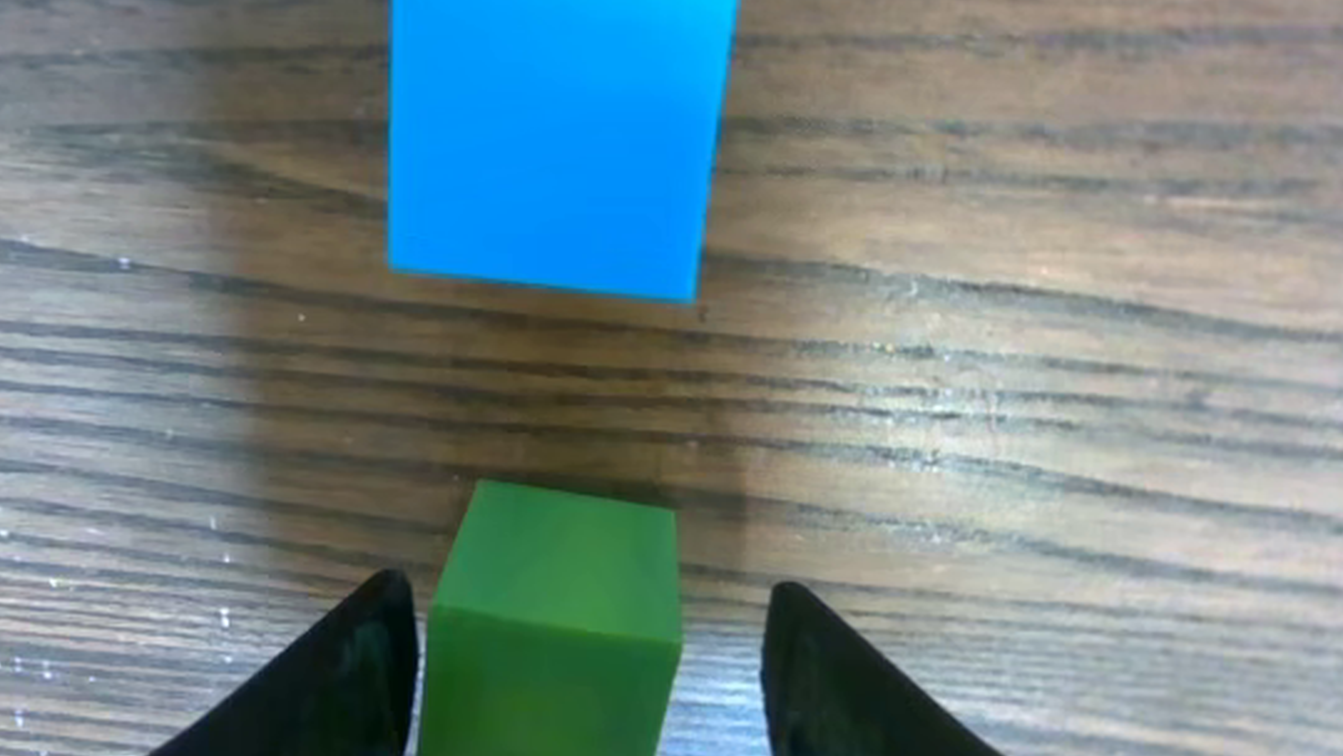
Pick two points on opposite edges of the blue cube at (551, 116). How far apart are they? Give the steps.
Real span ≈ 2.6 cm
Edges: (391, 100), (715, 134)
Apparent span = √((715 − 391)² + (134 − 100)²) = 326 px
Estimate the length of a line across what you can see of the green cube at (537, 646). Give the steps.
Real span ≈ 2.5 cm
Edges: (429, 631), (675, 666)
Apparent span = √((675 − 429)² + (666 − 631)²) = 248 px
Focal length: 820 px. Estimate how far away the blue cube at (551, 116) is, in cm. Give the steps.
Depth = focal length × real span ÷ apparent span = 820 × 2.6 ÷ 326 = 6.5 cm
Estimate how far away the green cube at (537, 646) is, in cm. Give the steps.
Depth = focal length × real span ÷ apparent span = 820 × 2.5 ÷ 248 = 8.3 cm
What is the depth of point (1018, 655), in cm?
10.9
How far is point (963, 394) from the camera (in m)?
0.097
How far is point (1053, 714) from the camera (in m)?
0.112
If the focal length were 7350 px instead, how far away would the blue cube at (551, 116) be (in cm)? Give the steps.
Depth = focal length × real span ÷ apparent span = 7350 × 2.6 ÷ 326 = 58.6 cm
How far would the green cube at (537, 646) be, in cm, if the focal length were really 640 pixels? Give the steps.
Depth = focal length × real span ÷ apparent span = 640 × 2.5 ÷ 248 = 6.5 cm
